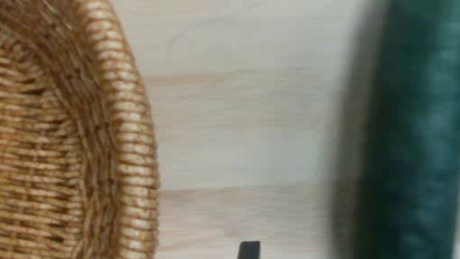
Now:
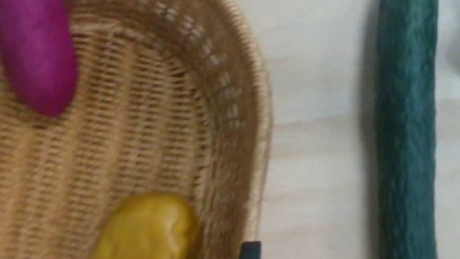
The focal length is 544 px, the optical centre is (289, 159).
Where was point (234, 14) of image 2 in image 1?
[92, 20]
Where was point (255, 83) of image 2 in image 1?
[122, 169]
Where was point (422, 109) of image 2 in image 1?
[443, 208]
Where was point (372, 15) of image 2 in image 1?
[373, 16]
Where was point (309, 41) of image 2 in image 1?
[264, 52]
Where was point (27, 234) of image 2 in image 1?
out of view
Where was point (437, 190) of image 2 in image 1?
out of view
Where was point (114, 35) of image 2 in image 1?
out of view
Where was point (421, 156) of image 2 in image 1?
out of view
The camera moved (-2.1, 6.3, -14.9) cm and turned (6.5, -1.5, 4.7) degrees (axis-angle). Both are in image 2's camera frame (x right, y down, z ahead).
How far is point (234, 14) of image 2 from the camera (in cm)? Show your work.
Same point in image 1: (92, 20)
Lens distortion: small
Without the rotation = (92, 20) rotated by (-6.5, 1.5, -4.7) degrees = (104, 100)
Shift in x = 104 − 234 = -130 px
Pixels from centre = 104 − 289 = -185 px
Depth = (focal length × move right − pixels from centre × move ahead) / shift = (544 × (-2.1) − (-185) × (-14.9)) / (-130) = (-1142.4 − 2756.5) / (-130) = -3898.9 / (-130) = 30.0 cm
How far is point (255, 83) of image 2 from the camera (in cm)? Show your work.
Same point in image 1: (122, 169)
Lens distortion: small
Without the rotation = (122, 169) rotated by (-6.5, 1.5, -4.7) degrees = (140, 244)
Shift in y = 244 − 83 = 161 px
Pixels from centre = 244 − 159 = 85 px
Depth = (focal length × move down − pixels from centre × move ahead) / shift = (544 × 6.3 − 85 × (-14.9)) / 161 = (3427.2 − (-1266.5)) / 161 = 4693.7 / 161 = 29.2 cm
